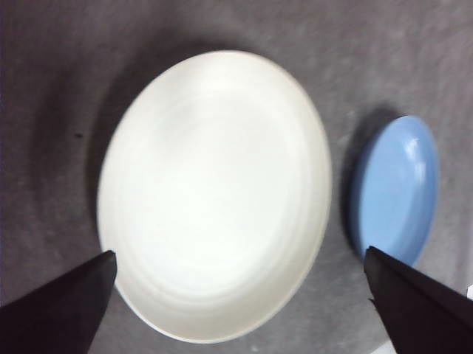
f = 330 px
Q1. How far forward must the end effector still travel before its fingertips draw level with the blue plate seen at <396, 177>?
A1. roughly 11.6 in

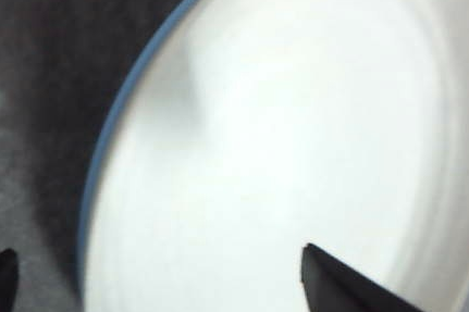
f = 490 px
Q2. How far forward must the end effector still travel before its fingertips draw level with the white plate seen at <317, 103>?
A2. roughly 3.0 in

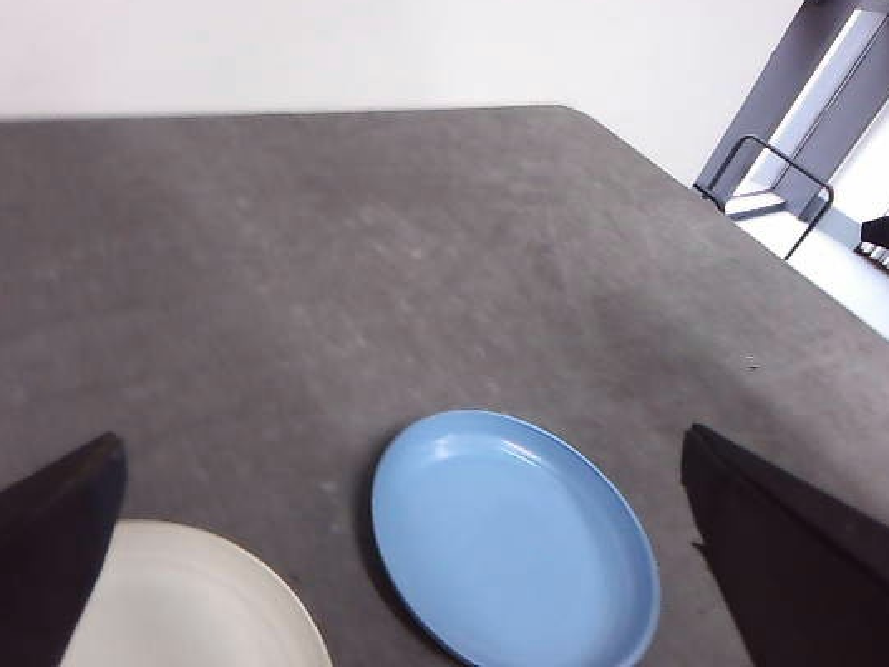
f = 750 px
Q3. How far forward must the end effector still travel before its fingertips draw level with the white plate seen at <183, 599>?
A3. roughly 8.6 in

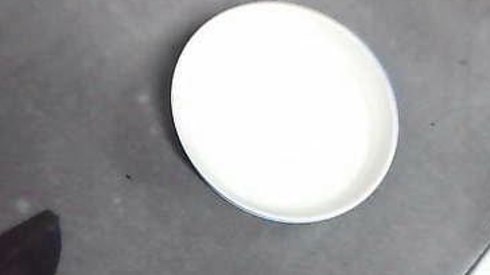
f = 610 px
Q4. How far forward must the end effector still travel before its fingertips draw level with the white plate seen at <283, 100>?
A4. roughly 15.9 in

